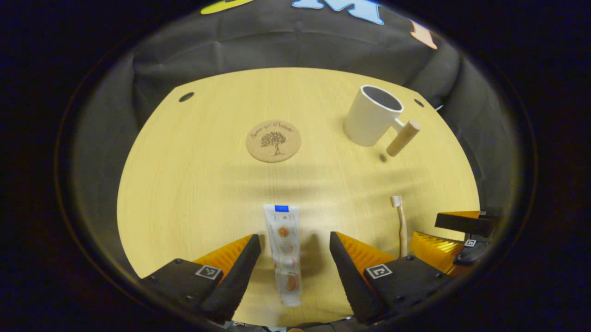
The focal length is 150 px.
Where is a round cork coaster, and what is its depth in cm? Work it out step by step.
Position in the image: (274, 139)
Edge pixels: (246, 141), (300, 141)
Apparent size = 300 - 246 = 54 px
True size: about 9.8 cm
Depth = focal length * true size / apparent size = 150 * 9.8 / 54 = 27.2 cm
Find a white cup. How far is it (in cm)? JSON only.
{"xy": [376, 109], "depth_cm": 18.9}
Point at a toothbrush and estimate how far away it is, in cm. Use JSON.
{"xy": [397, 198], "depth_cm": 21.3}
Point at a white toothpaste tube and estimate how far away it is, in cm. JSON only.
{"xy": [282, 215], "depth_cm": 19.0}
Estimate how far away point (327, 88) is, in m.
0.382
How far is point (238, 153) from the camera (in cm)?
24.3
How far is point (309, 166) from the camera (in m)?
0.237
